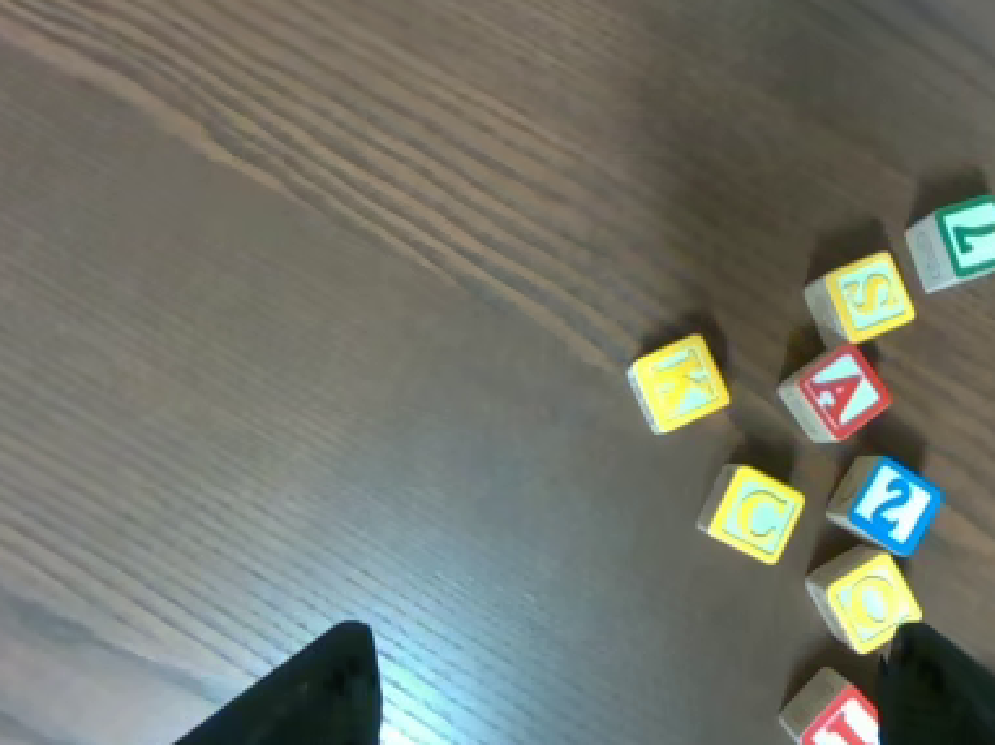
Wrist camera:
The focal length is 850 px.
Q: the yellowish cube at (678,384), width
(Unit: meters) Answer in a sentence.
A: The estimated width of the yellowish cube at (678,384) is 0.033 m.
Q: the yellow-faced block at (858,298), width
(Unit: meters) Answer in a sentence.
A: The estimated width of the yellow-faced block at (858,298) is 0.037 m.
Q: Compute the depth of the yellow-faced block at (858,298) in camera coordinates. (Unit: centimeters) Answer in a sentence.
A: In this image, the depth of the yellow-faced block at (858,298) is roughly 33.8 cm.
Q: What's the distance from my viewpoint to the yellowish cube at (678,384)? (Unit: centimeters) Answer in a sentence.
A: The yellowish cube at (678,384) lies at roughly 32.9 cm from the camera.
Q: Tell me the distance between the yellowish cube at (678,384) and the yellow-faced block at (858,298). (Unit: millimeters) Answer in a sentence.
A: Measured point to point, the yellowish cube at (678,384) and the yellow-faced block at (858,298) are 80 mm apart.
